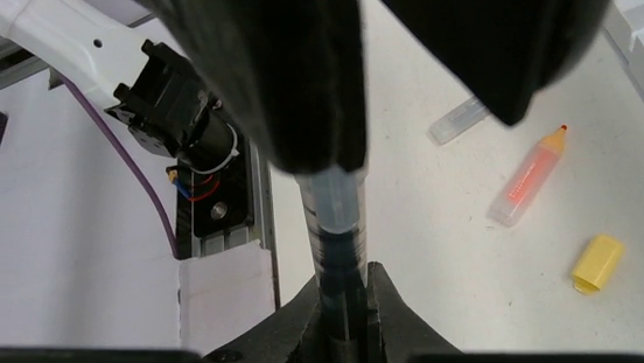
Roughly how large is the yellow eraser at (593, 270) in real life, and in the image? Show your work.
Real span ≈ 4.6 cm
Edges: (581, 291), (612, 238)
Span in the image = sqrt((612 - 581)^2 + (291 - 238)^2) = 61 px
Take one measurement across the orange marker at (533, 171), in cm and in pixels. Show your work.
Real span ≈ 10.4 cm
Edges: (498, 221), (566, 126)
Span in the image = sqrt((566 - 498)^2 + (221 - 126)^2) = 117 px
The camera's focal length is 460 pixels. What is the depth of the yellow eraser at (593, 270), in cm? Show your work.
Depth = focal length * real span / span in the image = 460 * 4.6 / 61 = 34.7 cm
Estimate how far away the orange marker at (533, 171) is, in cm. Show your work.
Depth = focal length * real span / span in the image = 460 * 10.4 / 117 = 40.9 cm
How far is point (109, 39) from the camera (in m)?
0.37
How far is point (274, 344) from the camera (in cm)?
8.0
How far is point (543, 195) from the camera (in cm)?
38.7
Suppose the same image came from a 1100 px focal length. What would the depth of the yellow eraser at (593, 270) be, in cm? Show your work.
Depth = focal length * real span / span in the image = 1100 * 4.6 / 61 = 83.0 cm
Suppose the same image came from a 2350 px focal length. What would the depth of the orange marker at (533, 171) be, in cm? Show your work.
Depth = focal length * real span / span in the image = 2350 * 10.4 / 117 = 208.9 cm
